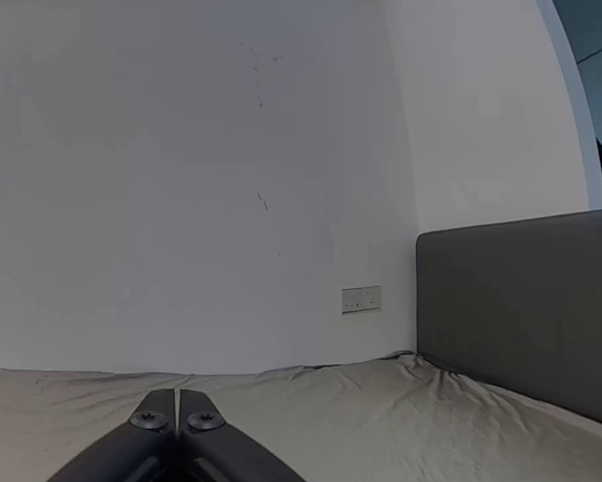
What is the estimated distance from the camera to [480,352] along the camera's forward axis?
3.866 ft

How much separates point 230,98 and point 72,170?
0.684m

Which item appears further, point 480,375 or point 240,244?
point 240,244

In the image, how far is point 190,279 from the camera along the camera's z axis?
1.333m

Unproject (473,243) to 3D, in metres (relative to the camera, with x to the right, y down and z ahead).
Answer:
(0.589, 0.013, 1.229)

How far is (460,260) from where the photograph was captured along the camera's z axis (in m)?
1.297

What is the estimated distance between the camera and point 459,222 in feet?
4.529

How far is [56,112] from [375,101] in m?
1.348

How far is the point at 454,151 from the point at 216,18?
110.3cm

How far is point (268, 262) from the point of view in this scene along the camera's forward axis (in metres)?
1.424

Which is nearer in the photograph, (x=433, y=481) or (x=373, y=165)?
(x=433, y=481)

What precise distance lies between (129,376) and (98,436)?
1.534 feet

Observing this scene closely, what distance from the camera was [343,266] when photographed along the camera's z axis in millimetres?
1513

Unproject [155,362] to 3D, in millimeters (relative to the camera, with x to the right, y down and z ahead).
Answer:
(-516, 459, 1278)

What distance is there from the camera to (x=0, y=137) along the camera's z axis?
1119 millimetres

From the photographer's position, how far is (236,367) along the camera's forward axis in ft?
4.492

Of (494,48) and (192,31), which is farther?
(192,31)

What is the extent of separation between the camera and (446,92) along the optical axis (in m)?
1.367

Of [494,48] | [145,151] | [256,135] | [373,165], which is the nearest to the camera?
[494,48]

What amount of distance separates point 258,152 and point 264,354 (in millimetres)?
773

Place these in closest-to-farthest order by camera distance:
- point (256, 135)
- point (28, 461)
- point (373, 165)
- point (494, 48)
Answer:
point (28, 461)
point (494, 48)
point (256, 135)
point (373, 165)

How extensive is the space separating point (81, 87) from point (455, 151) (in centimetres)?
147.4

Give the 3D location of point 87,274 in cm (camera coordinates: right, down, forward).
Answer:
(-76.7, 13.2, 121.6)
